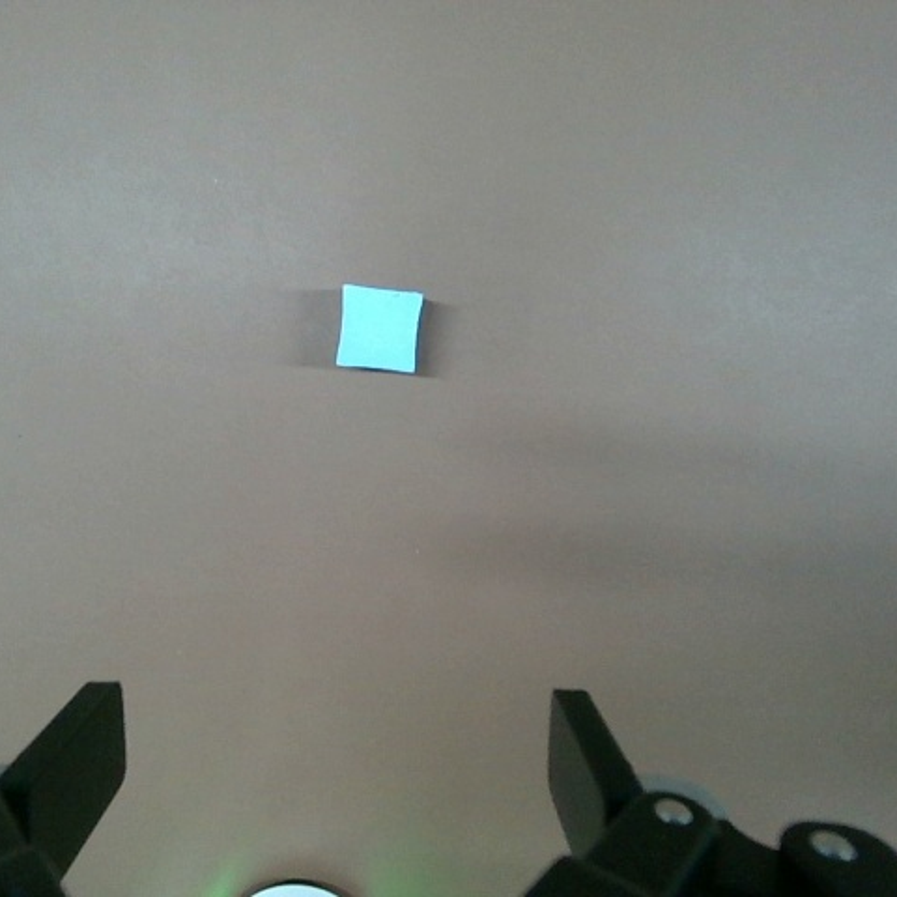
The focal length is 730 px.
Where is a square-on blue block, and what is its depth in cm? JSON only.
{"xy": [380, 327], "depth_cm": 54.4}
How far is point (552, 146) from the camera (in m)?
0.575
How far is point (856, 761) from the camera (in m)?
0.663
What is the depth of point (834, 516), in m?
0.625
